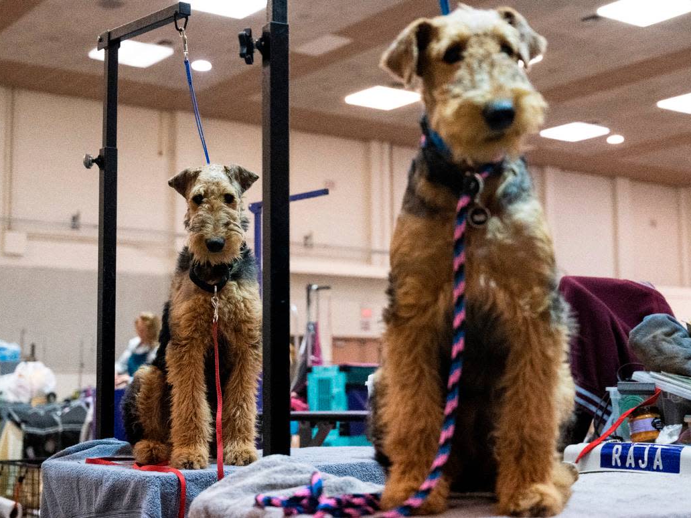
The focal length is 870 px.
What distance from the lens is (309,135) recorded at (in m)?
14.8

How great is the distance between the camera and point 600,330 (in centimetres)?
316

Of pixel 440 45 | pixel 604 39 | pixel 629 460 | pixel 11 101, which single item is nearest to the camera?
pixel 440 45

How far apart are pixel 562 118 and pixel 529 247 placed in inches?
503

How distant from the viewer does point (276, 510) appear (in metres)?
1.49

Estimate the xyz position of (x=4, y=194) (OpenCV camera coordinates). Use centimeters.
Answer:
(-481, -91, 1228)

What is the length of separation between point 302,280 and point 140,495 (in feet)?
40.7

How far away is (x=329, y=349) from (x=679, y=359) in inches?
473

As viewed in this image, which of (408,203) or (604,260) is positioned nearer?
(408,203)

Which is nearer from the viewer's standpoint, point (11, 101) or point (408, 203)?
point (408, 203)

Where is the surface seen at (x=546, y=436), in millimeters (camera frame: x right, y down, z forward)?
(337, 298, 1451)

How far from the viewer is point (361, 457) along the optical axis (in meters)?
2.62

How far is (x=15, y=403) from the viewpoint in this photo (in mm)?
8583

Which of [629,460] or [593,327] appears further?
[593,327]

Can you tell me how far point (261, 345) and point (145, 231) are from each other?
11045 mm

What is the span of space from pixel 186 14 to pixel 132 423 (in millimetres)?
1299

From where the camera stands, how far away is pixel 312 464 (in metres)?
2.33

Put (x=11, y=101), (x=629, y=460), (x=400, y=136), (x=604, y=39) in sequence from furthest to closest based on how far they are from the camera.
(x=400, y=136), (x=11, y=101), (x=604, y=39), (x=629, y=460)

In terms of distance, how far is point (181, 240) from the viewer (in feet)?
44.3

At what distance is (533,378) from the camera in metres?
1.44

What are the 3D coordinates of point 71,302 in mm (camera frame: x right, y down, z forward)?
(-3969, 636, 12624)

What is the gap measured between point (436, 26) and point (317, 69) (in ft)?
33.5

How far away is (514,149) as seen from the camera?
1314 mm
